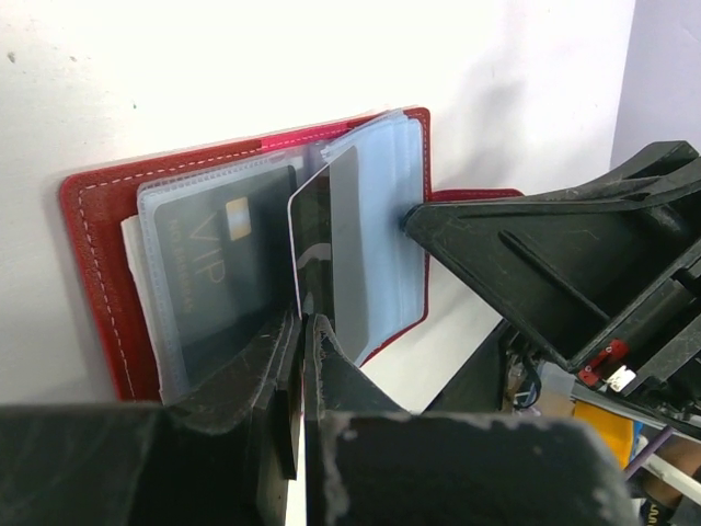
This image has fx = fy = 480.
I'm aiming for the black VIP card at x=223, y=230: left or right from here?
Left
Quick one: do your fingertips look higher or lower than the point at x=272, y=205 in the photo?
Lower
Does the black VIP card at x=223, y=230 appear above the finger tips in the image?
Yes
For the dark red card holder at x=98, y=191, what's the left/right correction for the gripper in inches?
1.7 inches left
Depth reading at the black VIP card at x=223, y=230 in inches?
5.0 inches
